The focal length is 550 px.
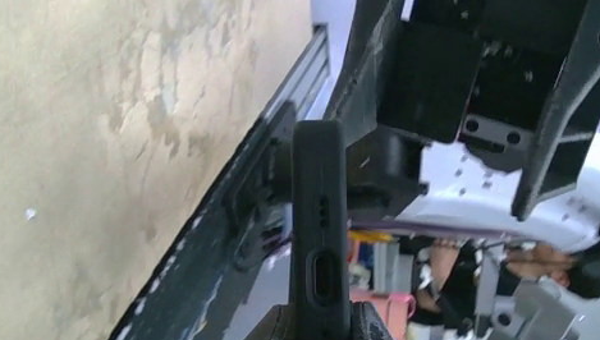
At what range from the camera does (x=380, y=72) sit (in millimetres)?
228

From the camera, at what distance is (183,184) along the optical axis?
40.2 cm

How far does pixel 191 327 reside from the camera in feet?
1.33

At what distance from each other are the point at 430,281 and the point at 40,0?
146.6 centimetres

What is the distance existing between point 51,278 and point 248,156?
0.26m

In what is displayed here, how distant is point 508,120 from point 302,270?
174mm

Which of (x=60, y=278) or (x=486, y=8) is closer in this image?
(x=486, y=8)

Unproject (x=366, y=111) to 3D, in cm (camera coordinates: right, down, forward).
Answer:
(2.7, -2.3, 22.4)

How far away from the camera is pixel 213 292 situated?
44.1cm

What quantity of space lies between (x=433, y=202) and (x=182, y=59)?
258mm

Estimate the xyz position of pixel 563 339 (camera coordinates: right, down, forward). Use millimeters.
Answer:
(357, 229, 694)

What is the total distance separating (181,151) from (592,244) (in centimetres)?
38.6

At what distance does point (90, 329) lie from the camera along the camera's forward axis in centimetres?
30.1

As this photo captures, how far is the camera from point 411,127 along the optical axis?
258 mm

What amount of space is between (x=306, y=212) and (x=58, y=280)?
20.1 cm

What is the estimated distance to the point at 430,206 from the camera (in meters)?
0.51

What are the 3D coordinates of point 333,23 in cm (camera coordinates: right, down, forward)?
(4.7, -19.7, 76.7)

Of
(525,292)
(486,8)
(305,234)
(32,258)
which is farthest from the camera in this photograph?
(525,292)

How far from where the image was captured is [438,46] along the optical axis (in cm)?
24.7

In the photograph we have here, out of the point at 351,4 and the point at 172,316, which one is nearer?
the point at 172,316

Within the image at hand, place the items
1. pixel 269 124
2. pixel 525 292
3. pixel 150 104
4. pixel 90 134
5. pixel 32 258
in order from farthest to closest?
pixel 525 292 > pixel 269 124 > pixel 150 104 > pixel 90 134 > pixel 32 258

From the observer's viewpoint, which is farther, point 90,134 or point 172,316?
point 172,316

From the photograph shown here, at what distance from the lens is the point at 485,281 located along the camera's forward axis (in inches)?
35.85
